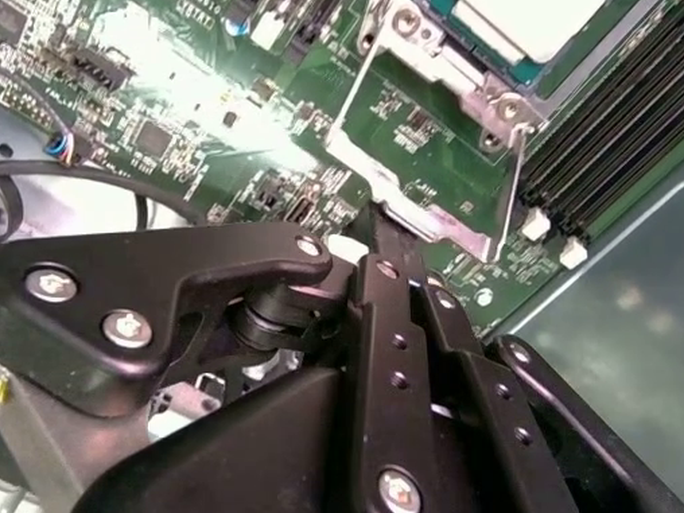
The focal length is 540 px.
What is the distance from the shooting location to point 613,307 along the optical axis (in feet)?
0.635

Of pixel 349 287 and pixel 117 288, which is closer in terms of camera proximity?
pixel 117 288

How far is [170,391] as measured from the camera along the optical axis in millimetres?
159

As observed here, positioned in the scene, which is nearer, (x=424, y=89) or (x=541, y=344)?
(x=424, y=89)

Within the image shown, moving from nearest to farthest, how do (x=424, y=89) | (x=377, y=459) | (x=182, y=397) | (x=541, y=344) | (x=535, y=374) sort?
1. (x=377, y=459)
2. (x=535, y=374)
3. (x=182, y=397)
4. (x=424, y=89)
5. (x=541, y=344)

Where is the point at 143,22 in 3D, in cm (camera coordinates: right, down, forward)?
(-6.6, -7.8, 17.9)

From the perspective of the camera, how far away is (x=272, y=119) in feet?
0.640

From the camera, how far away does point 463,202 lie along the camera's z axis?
0.210 metres

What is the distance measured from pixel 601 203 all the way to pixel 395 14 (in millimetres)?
106

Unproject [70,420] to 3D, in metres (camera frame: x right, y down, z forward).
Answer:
(-0.035, 0.021, 0.067)

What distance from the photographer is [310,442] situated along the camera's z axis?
0.243 feet

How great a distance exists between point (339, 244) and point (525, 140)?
9.6 cm

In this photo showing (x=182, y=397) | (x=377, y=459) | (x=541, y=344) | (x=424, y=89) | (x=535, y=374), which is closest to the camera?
(x=377, y=459)

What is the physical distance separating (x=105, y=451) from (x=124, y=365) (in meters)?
0.011

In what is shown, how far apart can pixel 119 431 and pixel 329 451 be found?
1.11 inches

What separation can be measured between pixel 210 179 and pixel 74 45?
0.064 m

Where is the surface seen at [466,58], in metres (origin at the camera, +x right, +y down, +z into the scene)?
(0.041, -0.066, 0.179)

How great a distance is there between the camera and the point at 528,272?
8.88 inches

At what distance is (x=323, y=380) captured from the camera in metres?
0.087

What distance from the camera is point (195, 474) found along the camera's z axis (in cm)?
6.1

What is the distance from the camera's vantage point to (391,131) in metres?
0.197

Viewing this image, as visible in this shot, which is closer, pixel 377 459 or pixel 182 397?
pixel 377 459

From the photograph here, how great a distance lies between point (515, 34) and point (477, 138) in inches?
1.50
